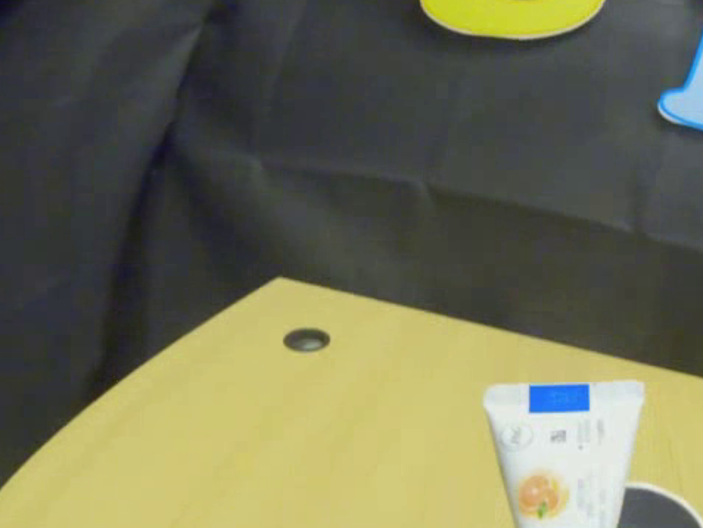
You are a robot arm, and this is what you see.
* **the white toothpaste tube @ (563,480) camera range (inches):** 3.2
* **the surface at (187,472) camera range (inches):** 13.8
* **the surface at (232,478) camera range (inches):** 13.6
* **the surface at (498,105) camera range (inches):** 22.3
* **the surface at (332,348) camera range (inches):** 21.9
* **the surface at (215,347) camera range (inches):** 21.9
